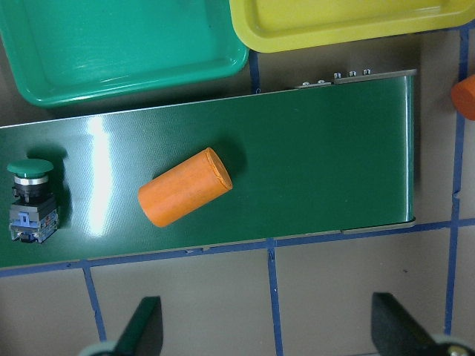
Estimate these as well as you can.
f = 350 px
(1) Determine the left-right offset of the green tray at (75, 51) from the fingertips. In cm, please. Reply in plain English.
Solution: For the fingers to line up with the green tray at (75, 51), the hand should shift 19.3cm to the left.
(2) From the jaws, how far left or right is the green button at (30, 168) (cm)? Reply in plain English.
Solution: To line the gripper up with the green button at (30, 168), it needs to move 21.1cm to the left.
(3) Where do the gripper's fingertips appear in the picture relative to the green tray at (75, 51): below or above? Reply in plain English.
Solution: The gripper's fingertips appear below the green tray at (75, 51) in the picture.
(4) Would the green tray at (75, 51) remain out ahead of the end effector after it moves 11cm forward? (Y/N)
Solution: Y
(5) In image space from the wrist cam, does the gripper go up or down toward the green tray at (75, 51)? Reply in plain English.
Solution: Per the wrist feed, pointing the jaws at the green tray at (75, 51) needs a move up.
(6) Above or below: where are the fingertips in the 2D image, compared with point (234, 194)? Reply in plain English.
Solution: In the 2D image, the fingertips are below point (234, 194).
